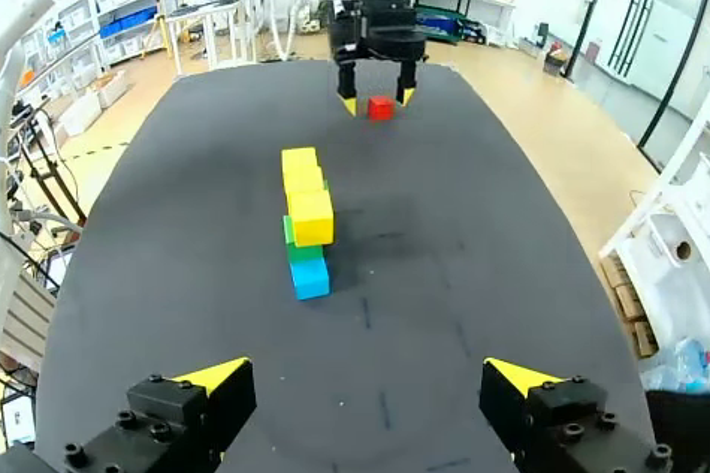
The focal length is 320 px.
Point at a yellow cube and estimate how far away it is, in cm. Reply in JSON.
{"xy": [311, 207], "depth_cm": 23.0}
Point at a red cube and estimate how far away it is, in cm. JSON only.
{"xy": [380, 105], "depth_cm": 46.2}
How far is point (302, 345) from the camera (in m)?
0.257
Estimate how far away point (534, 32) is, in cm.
300.3
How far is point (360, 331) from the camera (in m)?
0.270
